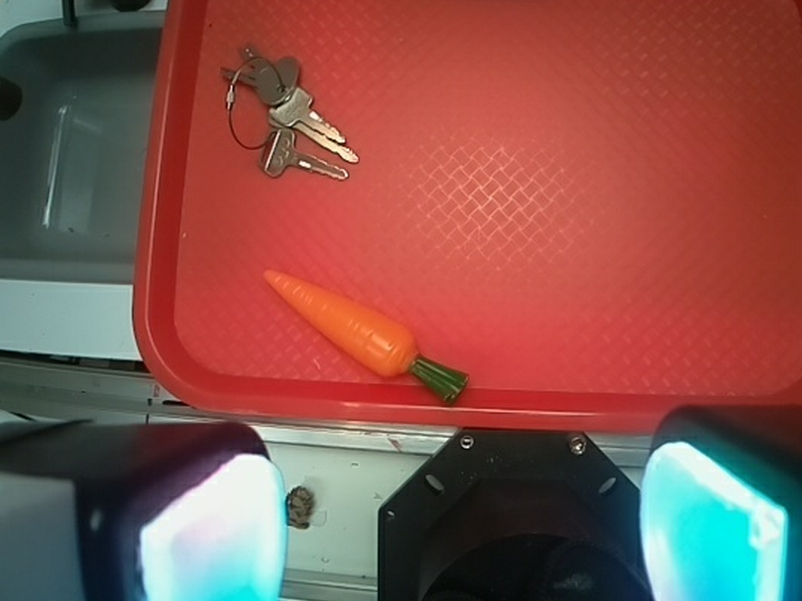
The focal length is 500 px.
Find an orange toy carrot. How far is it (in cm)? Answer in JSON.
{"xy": [350, 328], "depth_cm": 27.2}
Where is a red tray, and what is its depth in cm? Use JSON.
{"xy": [619, 179], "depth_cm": 28.8}
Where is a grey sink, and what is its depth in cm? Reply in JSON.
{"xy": [65, 164], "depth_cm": 32.0}
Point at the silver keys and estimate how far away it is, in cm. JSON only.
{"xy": [284, 119], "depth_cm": 29.8}
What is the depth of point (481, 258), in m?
0.287
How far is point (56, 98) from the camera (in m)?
0.326
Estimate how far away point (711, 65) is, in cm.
29.3
